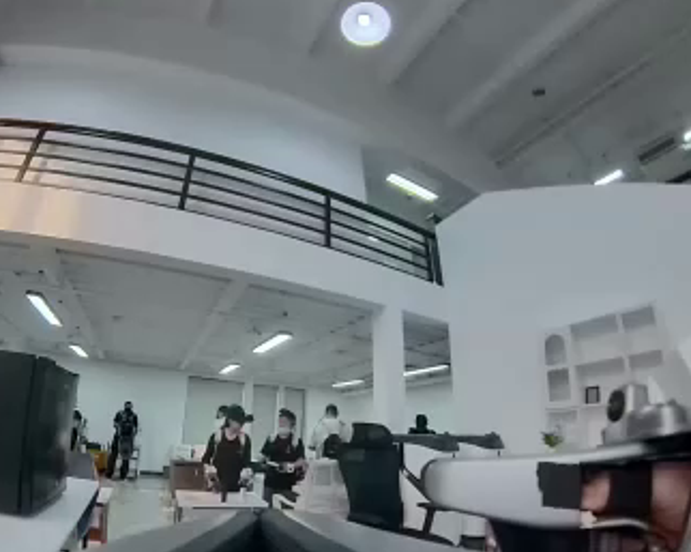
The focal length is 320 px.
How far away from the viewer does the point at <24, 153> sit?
2.1 meters
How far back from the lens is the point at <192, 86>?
3.5 meters
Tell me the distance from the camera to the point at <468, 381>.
3.4 meters
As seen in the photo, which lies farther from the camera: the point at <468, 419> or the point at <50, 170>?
the point at <468, 419>
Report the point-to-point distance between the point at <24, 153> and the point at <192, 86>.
2.1 meters
